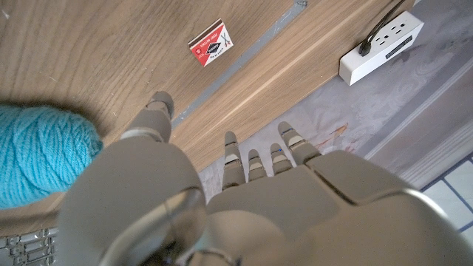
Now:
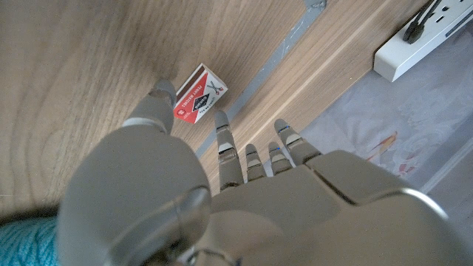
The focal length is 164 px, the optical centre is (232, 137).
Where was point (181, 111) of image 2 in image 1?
[198, 51]
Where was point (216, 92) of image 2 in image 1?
[225, 44]
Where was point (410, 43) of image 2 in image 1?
[362, 55]
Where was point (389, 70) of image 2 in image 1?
[348, 75]
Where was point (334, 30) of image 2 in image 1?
[311, 27]
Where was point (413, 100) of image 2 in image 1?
[361, 101]
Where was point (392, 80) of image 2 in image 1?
[350, 84]
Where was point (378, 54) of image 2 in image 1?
[341, 60]
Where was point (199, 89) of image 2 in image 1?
[215, 36]
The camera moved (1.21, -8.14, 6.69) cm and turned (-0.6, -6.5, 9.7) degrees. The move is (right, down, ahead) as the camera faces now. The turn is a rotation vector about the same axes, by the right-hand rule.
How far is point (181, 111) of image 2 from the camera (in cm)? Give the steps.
Same point in image 1: (198, 51)
Lens distortion: small, but non-square pixels can throw off triangulation
Depth by eye ≈ 16.2 cm
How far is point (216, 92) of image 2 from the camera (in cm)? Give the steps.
Same point in image 1: (225, 44)
Lens distortion: small, but non-square pixels can throw off triangulation
Depth by eye ≈ 16.7 cm
